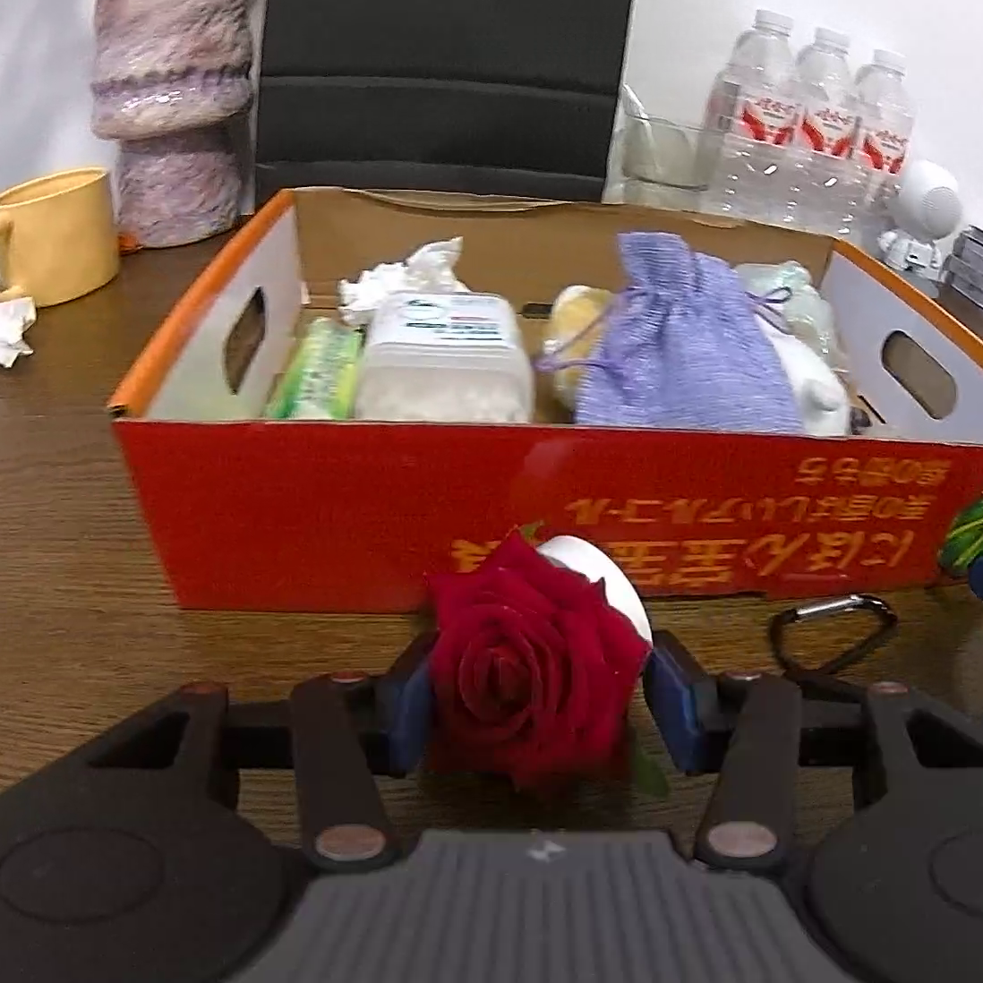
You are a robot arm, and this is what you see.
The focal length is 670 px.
Prompt: Shifting the red rose at pixel <534, 676> which way, left or right in the camera view, would widen the horizontal gap between it and the purple vase?
Response: Right

Prompt: Suppose this photo were printed on window glass so it reads correctly from indoors. Seen from outdoors, is the purple vase to the right or left of the lilac drawstring pouch?
Response: Right

Prompt: A card covers exactly one half of the image, right or left. Which half must it be if the carabiner is showing?
Response: Left

Prompt: Flicking between left and right images of a stereo camera here, which would appear to jump more: the carabiner or the red rose at pixel <534, 676>?
Response: The red rose

Prompt: Which side of centre would the yellow mug appear on in a copy of this photo wrongly mirrored left-to-right once, right or left?
Response: Right

Prompt: To slide the yellow mug horizontally in the image until it touches the lilac drawstring pouch, which way does the yellow mug move, left or right?
Response: Right

